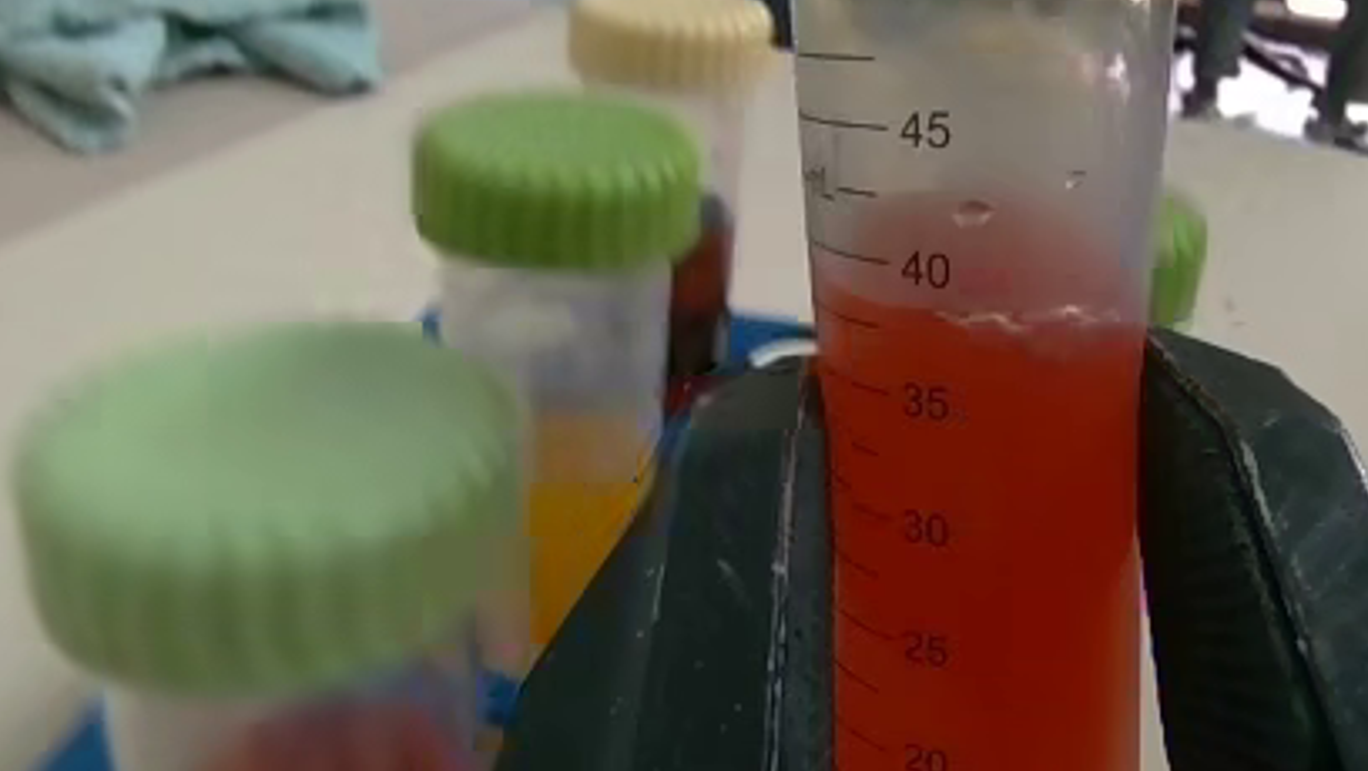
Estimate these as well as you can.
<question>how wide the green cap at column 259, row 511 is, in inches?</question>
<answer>Roughly 1.4 in</answer>
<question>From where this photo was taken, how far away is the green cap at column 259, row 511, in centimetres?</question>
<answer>Roughly 9.0 cm</answer>
